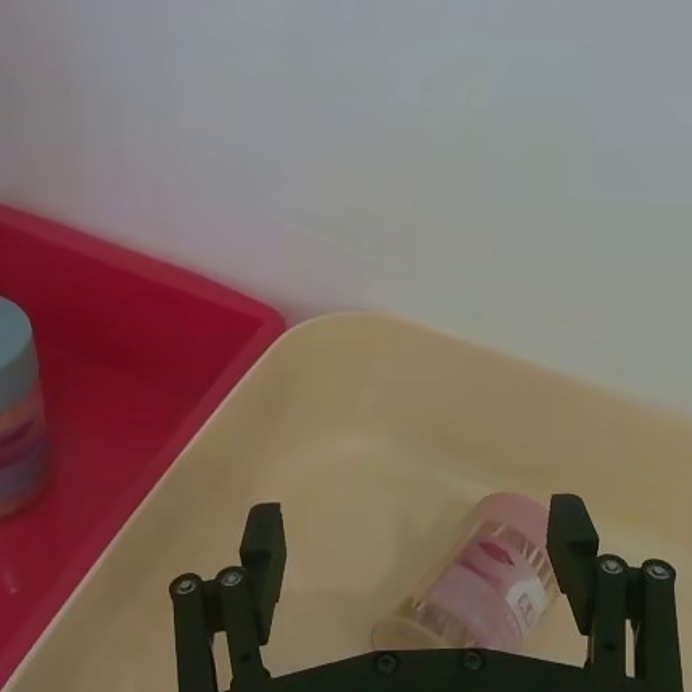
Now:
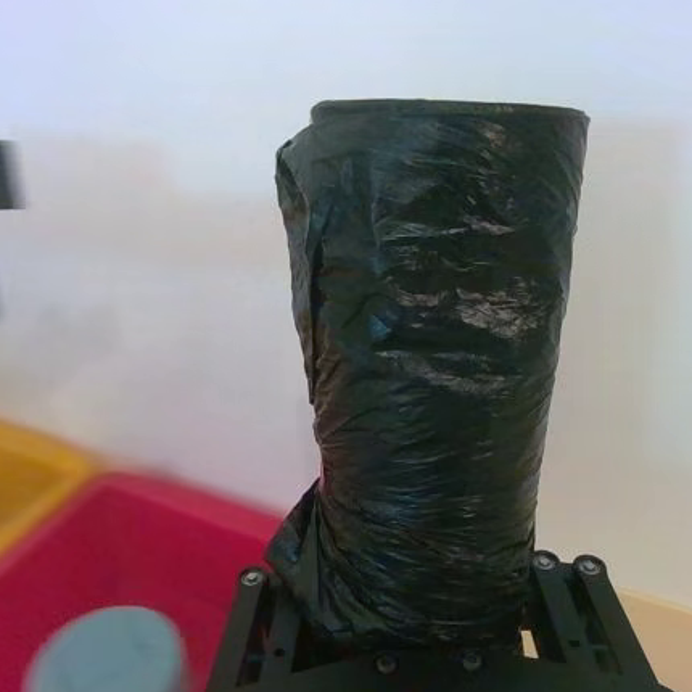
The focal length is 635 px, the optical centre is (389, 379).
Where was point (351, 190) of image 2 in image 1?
moved
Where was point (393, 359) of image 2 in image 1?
moved
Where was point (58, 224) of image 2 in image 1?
out of view
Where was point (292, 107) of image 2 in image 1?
out of view
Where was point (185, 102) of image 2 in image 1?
out of view
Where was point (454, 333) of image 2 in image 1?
moved
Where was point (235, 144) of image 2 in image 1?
out of view
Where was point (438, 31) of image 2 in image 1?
out of view
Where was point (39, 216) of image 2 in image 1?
out of view
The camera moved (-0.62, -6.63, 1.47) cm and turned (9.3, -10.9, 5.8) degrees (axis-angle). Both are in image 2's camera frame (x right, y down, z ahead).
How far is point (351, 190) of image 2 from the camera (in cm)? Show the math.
Same point in image 1: it moved, so can't triangulate
Depth: about 9.3 cm
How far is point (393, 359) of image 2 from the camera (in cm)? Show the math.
Same point in image 1: it moved, so can't triangulate
Depth: about 10.1 cm
